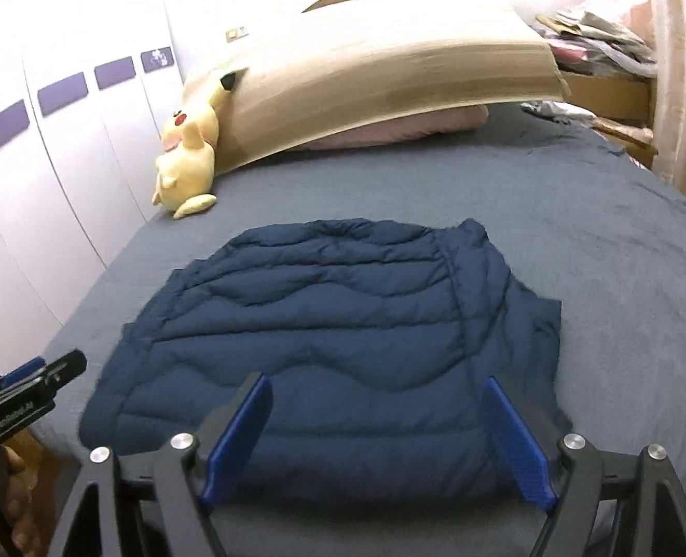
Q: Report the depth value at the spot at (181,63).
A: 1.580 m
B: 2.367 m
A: A
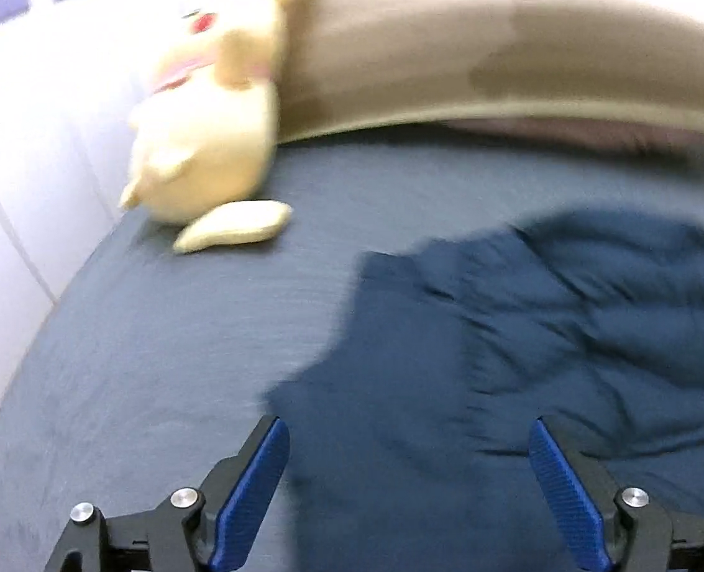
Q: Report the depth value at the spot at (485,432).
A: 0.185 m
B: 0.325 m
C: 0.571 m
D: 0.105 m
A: A
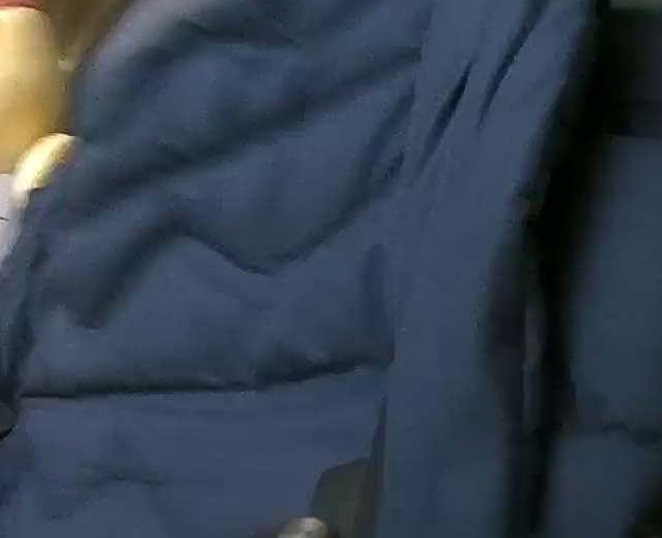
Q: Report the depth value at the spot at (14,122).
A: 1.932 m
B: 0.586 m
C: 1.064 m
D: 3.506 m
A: B
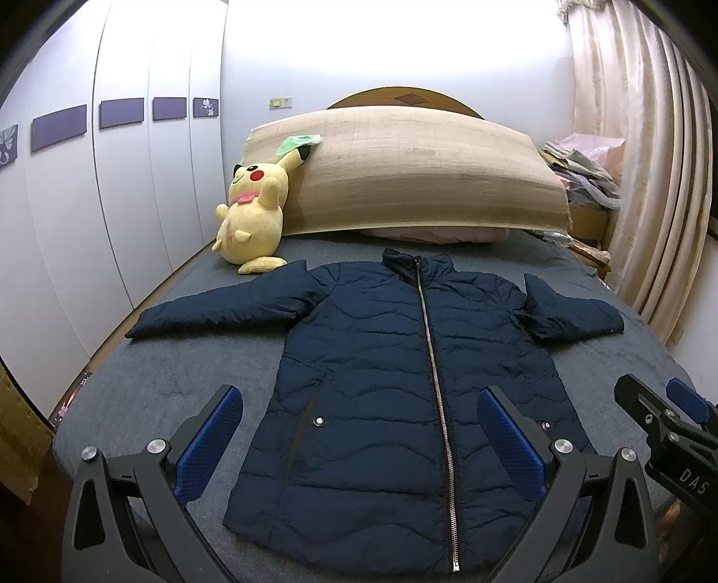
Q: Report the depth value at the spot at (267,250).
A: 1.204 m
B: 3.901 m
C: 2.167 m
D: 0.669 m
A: D
